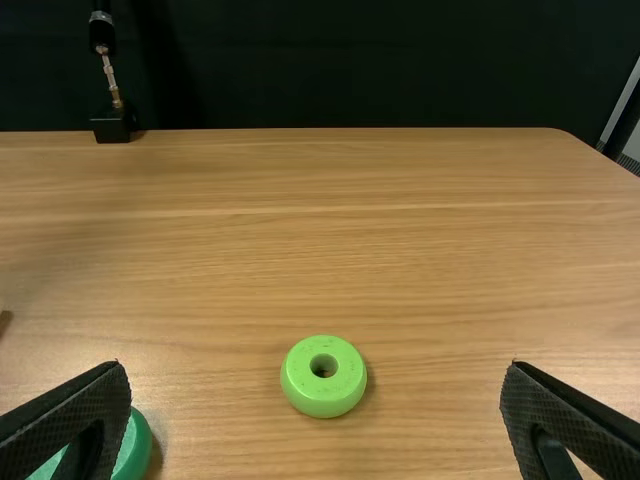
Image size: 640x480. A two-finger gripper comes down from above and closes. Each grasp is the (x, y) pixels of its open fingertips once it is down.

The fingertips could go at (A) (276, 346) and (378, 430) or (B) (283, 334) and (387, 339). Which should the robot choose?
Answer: A

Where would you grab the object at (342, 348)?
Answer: [[265, 377], [381, 387]]

